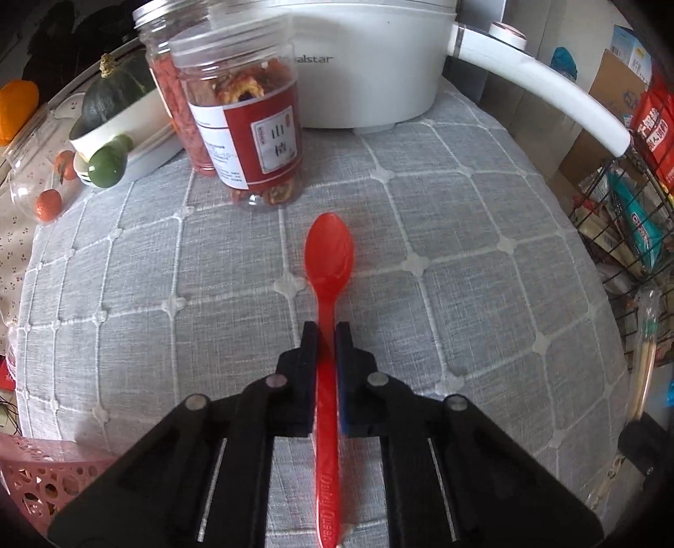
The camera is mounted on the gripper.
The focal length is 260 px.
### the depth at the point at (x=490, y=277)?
About 13.6 cm.

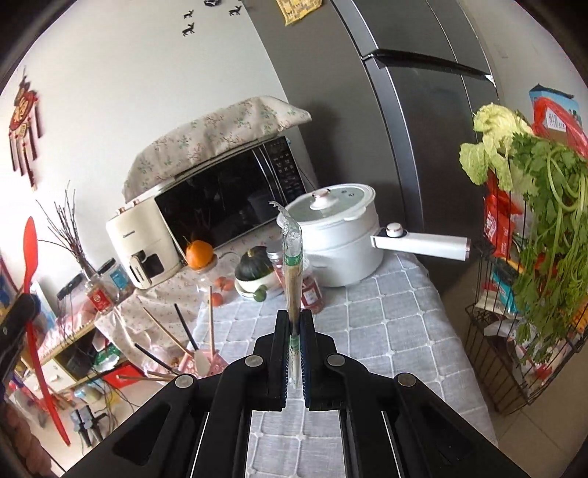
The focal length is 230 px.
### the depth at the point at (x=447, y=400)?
About 21.8 cm.

